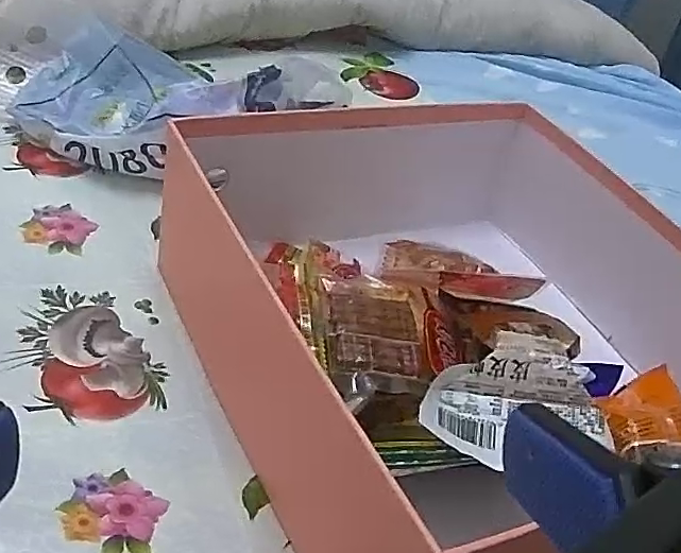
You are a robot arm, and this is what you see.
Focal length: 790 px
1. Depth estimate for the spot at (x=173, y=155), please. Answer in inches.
It's about 19.4 in away.
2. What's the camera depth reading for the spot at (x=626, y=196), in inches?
21.7 in.
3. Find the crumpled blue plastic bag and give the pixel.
(x=96, y=92)
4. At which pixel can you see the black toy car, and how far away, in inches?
The camera can't see the black toy car from here.
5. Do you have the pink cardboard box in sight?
yes
